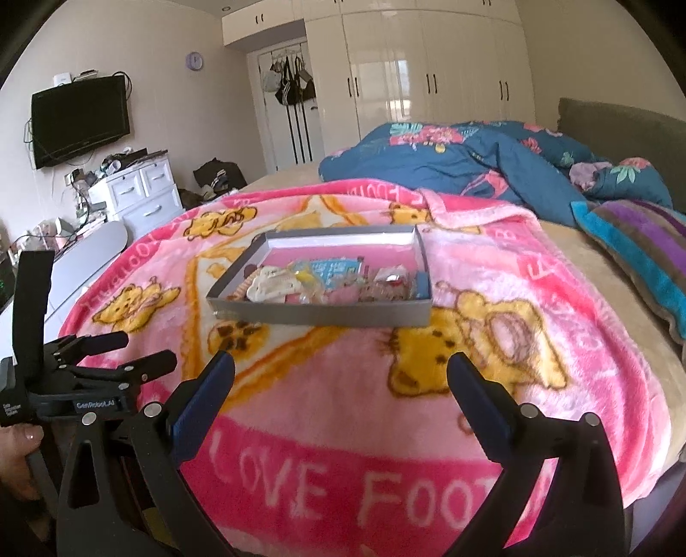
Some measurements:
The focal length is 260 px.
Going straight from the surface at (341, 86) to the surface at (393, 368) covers two thousand eight hundred fourteen millimetres.
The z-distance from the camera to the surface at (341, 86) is two thousand one hundred fifty-three millimetres.
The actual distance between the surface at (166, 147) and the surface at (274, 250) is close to two thousand nineteen millimetres.
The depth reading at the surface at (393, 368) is two hundred fifty-five millimetres.
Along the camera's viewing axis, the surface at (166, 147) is one thousand six hundred twenty-five millimetres out.
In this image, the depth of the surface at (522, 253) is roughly three hundred fifty-nine millimetres.
